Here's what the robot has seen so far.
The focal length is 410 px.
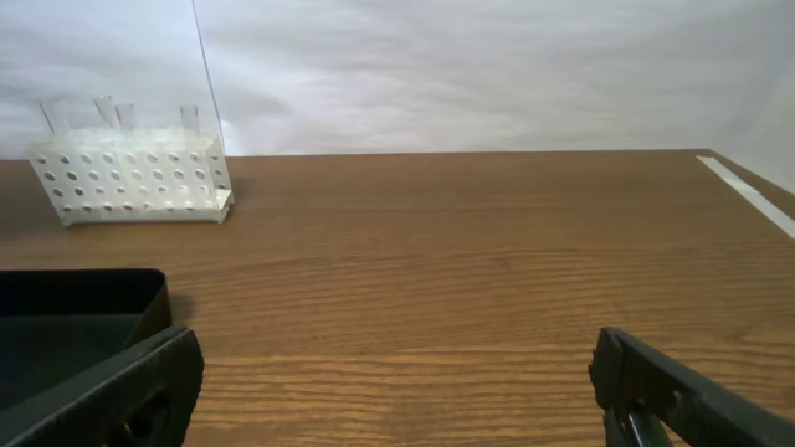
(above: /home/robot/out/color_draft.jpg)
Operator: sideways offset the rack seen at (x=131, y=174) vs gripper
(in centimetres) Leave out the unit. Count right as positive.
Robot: -28.6
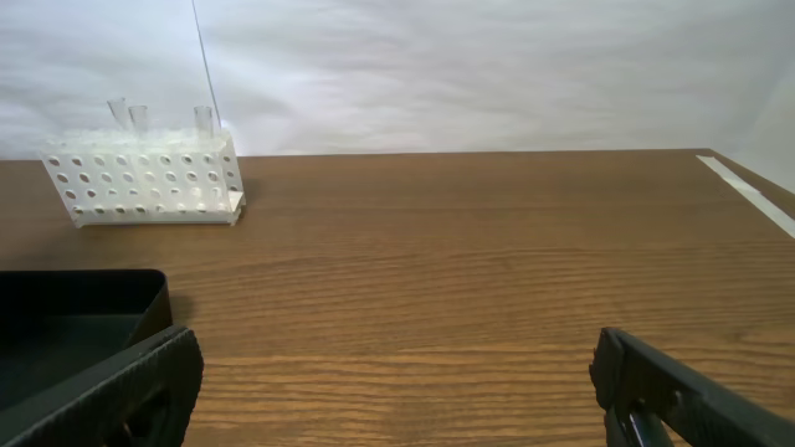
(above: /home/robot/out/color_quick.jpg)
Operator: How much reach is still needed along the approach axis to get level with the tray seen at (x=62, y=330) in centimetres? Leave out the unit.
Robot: 16.7
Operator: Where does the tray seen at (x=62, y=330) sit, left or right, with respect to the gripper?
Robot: left
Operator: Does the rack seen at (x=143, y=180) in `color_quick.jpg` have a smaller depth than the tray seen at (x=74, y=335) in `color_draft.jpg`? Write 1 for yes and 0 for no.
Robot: 0
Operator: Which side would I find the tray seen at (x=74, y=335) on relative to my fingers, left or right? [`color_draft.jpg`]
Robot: left
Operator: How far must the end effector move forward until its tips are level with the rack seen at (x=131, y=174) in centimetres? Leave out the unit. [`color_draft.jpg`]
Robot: 32.4
